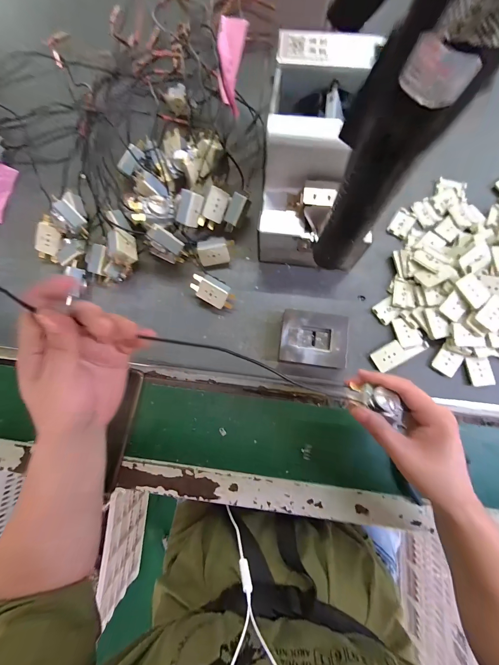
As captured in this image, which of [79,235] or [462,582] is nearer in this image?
[462,582]

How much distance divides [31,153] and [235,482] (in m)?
0.544

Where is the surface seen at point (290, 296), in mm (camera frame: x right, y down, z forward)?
(56, -48, 379)

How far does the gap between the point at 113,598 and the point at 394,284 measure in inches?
42.75

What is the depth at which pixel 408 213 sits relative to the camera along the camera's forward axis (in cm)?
38.6

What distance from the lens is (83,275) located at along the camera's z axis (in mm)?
368

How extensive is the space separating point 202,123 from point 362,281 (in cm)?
31.6

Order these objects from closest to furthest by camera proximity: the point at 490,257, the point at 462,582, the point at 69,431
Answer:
the point at 69,431 → the point at 462,582 → the point at 490,257

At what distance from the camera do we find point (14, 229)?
410mm

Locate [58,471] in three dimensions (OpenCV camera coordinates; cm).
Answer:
(-16.5, 12.0, 23.9)

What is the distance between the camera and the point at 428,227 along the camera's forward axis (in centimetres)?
38.2

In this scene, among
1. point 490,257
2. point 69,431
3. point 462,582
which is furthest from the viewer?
point 490,257

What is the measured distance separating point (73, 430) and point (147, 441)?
0.167m

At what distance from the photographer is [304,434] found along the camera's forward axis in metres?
0.370

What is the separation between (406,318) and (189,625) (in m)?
0.398

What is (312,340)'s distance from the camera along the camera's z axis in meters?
0.352

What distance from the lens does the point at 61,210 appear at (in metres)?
0.346

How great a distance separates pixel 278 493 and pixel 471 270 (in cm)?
36.7

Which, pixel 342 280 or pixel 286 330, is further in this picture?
pixel 342 280

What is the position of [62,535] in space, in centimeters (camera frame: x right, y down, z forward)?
(-17.5, 19.1, 26.1)

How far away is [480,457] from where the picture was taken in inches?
14.59

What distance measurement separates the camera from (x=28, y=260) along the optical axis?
0.422 m
